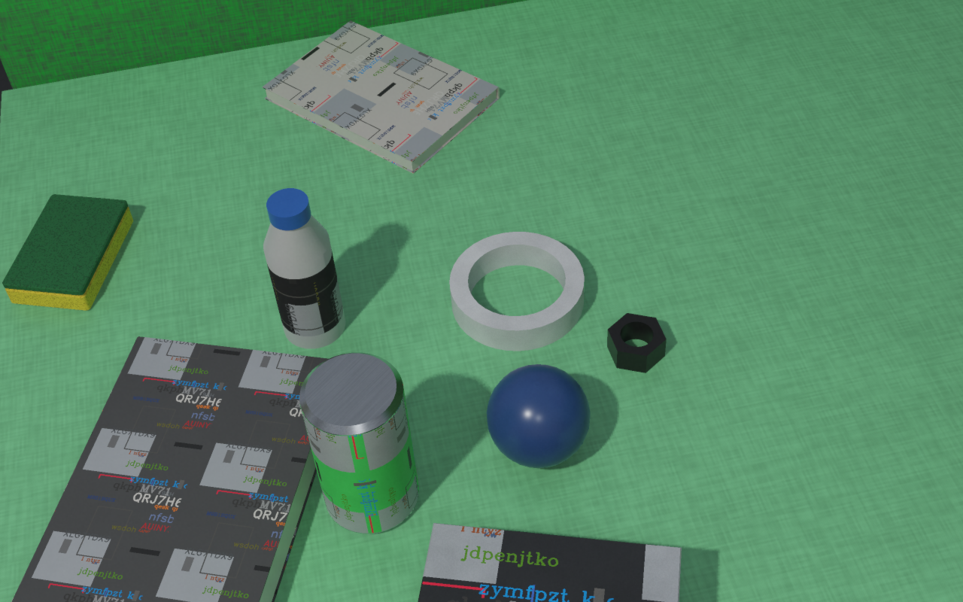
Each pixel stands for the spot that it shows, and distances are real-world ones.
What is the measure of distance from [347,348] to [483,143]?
0.256m

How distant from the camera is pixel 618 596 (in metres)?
0.771

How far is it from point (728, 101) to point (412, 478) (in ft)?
1.647

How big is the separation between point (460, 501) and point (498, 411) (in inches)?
2.84

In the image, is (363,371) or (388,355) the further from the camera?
(388,355)

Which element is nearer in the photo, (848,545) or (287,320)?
(848,545)

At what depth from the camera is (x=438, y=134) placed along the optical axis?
113.2 centimetres

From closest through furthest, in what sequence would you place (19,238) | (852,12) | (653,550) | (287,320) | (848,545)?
(653,550), (848,545), (287,320), (19,238), (852,12)

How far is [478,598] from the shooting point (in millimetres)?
775

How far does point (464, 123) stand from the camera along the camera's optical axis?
1.156m

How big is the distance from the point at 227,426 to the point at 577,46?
21.10 inches

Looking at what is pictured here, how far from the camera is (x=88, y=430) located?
0.950m

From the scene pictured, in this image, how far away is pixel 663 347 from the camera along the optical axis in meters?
0.959

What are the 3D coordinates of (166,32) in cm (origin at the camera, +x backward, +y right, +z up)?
(-131.7, -32.3, 27.5)

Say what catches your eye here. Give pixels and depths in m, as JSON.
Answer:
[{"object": "bottle", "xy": [302, 272], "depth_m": 0.928}, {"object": "book", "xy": [381, 95], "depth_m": 1.171}]

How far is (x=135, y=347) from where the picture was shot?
3.157ft

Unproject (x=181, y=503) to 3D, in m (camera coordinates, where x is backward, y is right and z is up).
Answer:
(-0.867, -0.203, -0.137)

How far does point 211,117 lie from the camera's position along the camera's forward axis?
46.68 inches
